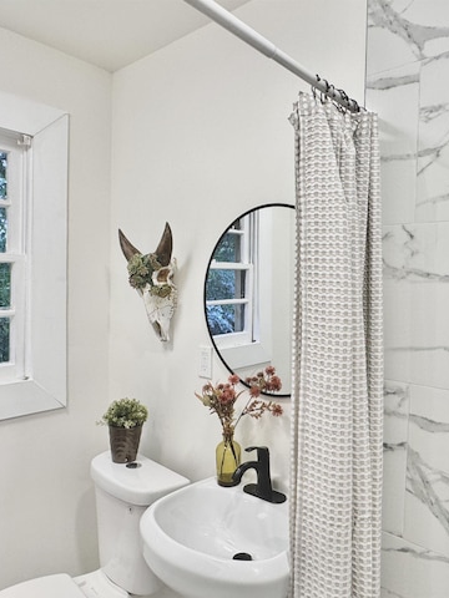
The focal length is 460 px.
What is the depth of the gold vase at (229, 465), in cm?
148.2
